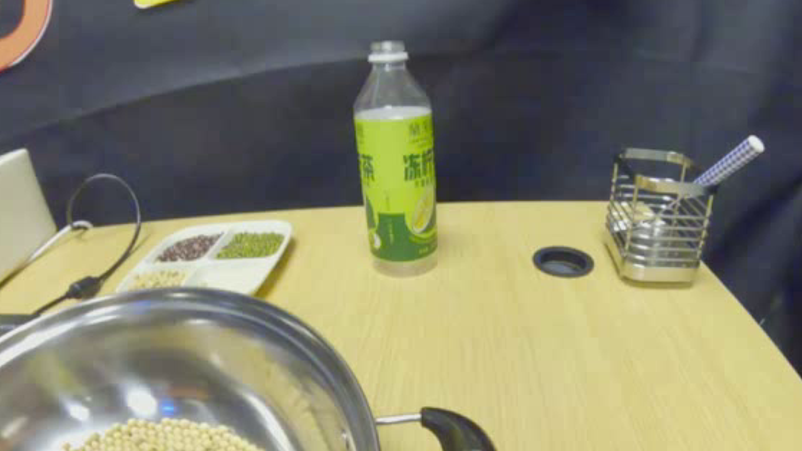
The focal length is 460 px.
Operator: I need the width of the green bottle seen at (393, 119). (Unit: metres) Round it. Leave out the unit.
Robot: 0.06
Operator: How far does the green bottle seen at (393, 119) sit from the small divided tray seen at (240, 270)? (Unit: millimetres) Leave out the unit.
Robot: 204
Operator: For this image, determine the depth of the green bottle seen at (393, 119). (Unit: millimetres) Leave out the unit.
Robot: 326
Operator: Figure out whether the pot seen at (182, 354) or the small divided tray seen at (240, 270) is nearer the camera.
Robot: pot
